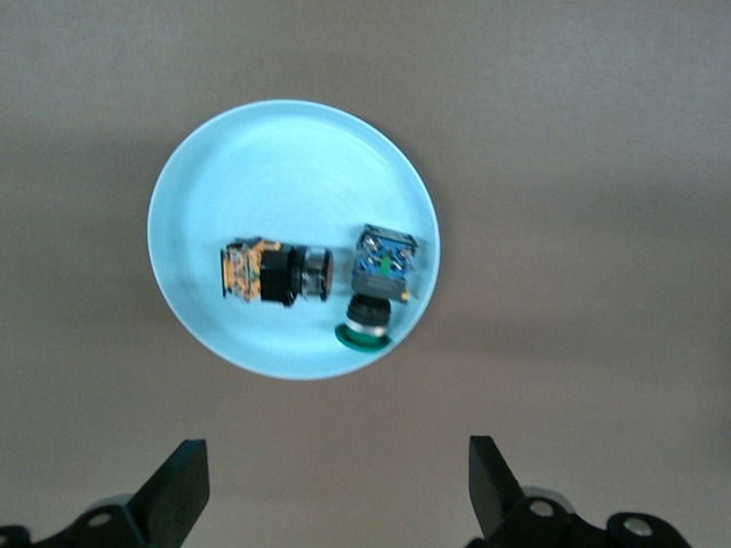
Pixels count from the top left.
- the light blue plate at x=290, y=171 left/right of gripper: left
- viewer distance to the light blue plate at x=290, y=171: 28 cm
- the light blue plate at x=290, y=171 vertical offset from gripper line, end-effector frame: up 12 cm
